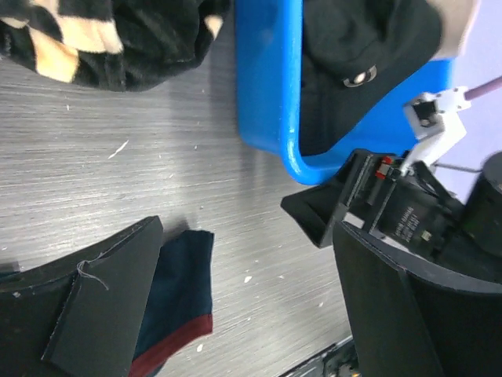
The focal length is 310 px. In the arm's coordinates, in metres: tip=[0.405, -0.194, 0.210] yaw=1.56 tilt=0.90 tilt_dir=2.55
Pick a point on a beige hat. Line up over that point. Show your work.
Beige hat: pixel (459, 13)
Going straight down, the gripper lands at: (133, 177)
Gap right in the image ≈ 0.358 m
Gap up in the image ≈ 0.196 m
Image right, in the arm's axes = (cos(yaw), sin(yaw)) = (cos(1.56), sin(1.56)) = (0.011, 1.000)
Image up, in the arm's axes = (-sin(yaw), cos(yaw)) = (-1.000, 0.011)
Move = gap right * image right + gap up * image up = 0.358 * (0.011, 1.000) + 0.196 * (-1.000, 0.011) = (-0.192, 0.360) m
Target = tip + move = (0.405, -0.194) + (-0.192, 0.360) = (0.213, 0.166) m
Distance to move = sqrt((-0.192)^2 + 0.360^2) = 0.408 m
Lined up before the move (within 0.02 m)? 0.408 >= 0.02, so no
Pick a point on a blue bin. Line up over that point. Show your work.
Blue bin: pixel (267, 23)
Going straight down, the gripper lands at: (133, 177)
Gap right in the image ≈ 0.104 m
Gap up in the image ≈ 0.146 m
Image right, in the arm's axes = (cos(yaw), sin(yaw)) = (cos(1.56), sin(1.56)) = (0.011, 1.000)
Image up, in the arm's axes = (-sin(yaw), cos(yaw)) = (-1.000, 0.011)
Move = gap right * image right + gap up * image up = 0.104 * (0.011, 1.000) + 0.146 * (-1.000, 0.011) = (-0.145, 0.106) m
Target = tip + move = (0.405, -0.194) + (-0.145, 0.106) = (0.260, -0.088) m
Distance to move = sqrt((-0.145)^2 + 0.106^2) = 0.180 m
Lined up before the move (within 0.02 m)? 0.180 >= 0.02, so no
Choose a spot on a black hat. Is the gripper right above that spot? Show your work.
Black hat: pixel (365, 46)
Going straight down, the gripper lands at: (133, 177)
Gap right in the image ≈ 0.216 m
Gap up in the image ≈ 0.139 m
Image right, in the arm's axes = (cos(yaw), sin(yaw)) = (cos(1.56), sin(1.56)) = (0.011, 1.000)
Image up, in the arm's axes = (-sin(yaw), cos(yaw)) = (-1.000, 0.011)
Move = gap right * image right + gap up * image up = 0.216 * (0.011, 1.000) + 0.139 * (-1.000, 0.011) = (-0.137, 0.218) m
Target = tip + move = (0.405, -0.194) + (-0.137, 0.218) = (0.268, 0.024) m
Distance to move = sqrt((-0.137)^2 + 0.218^2) = 0.257 m
Lined up (within 0.02 m)? 0.257 >= 0.02, so no
